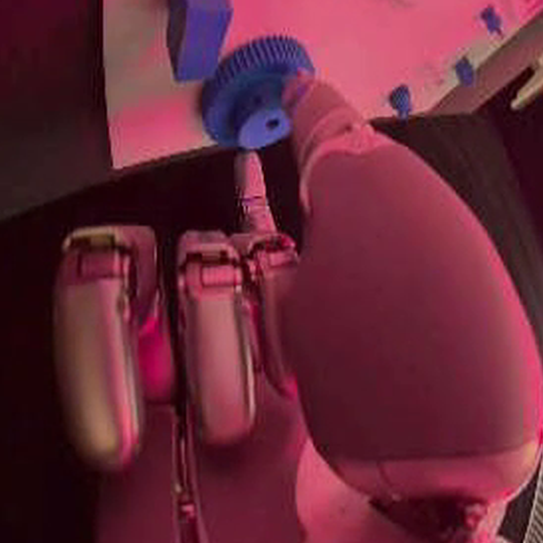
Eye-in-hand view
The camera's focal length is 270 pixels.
How far is the blue gear at pixel (256,88) from me, looking through this camera? Report lengths in cm.
Maybe 10.5 cm.
Depth to the point at (205,108), please. Report lengths in cm.
It's 10.8 cm away.
Say whether the point at (492,56) sits closer to the lens than the point at (117,119) does. Write 1 for yes and 0 for no.
0
Could you check if the point at (274,115) is closer to the camera than 5 cm? Write 1 for yes and 0 for no.
0
